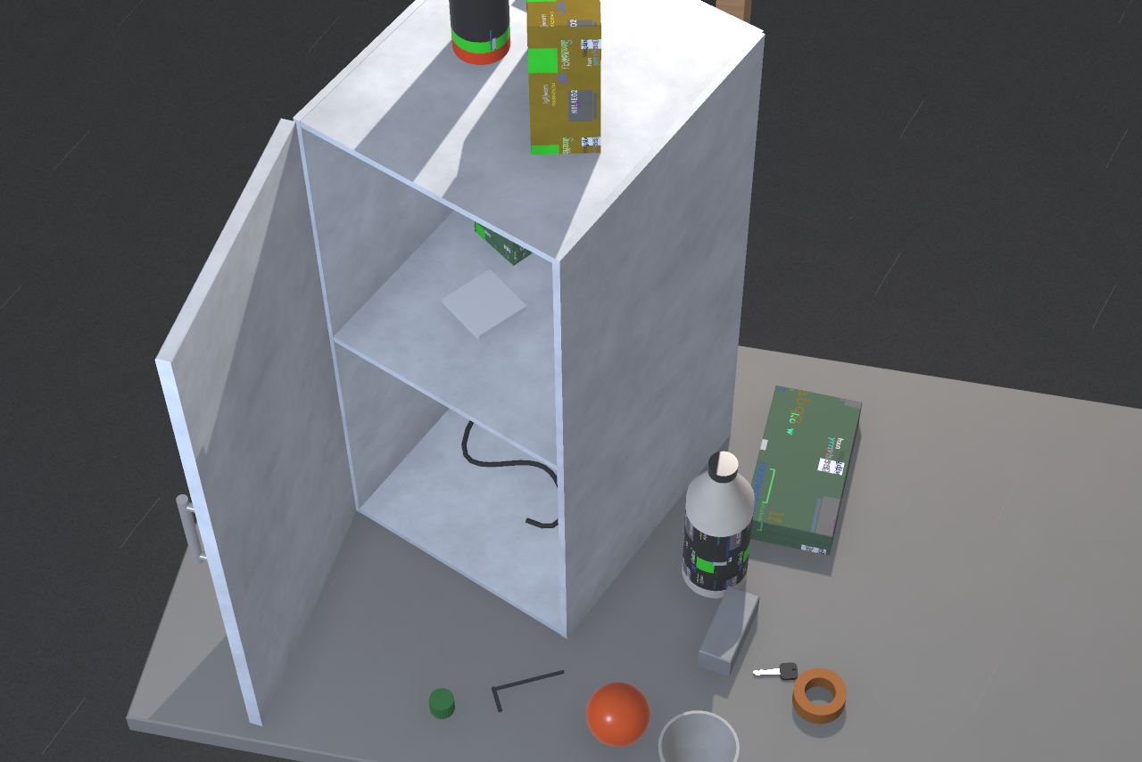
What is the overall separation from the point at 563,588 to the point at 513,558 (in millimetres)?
142

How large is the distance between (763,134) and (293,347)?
186.7 cm

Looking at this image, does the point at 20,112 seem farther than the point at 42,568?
Yes

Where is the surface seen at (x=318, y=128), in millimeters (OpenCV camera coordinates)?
(-218, -219, 1955)

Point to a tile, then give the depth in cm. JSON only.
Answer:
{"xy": [484, 304], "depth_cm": 222.2}

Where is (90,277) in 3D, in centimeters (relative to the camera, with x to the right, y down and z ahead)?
(-78.0, -16.7, 366.4)

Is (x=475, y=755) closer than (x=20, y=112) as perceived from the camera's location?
Yes

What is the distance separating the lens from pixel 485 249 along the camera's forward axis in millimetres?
2273

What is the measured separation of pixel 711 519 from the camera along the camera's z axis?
7.483 ft

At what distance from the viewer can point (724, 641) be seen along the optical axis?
91.68 inches

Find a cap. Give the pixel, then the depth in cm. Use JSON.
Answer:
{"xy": [442, 703], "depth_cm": 230.3}

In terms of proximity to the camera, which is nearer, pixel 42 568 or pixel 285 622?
pixel 285 622

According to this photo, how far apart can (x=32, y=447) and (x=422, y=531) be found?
122.6 cm

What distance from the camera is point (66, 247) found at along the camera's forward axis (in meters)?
3.70

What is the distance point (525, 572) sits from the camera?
2.41 meters

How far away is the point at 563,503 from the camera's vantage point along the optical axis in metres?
2.16

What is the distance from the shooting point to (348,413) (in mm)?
2320

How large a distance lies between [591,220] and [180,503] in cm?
46.8

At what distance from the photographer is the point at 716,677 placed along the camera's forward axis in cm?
234.0
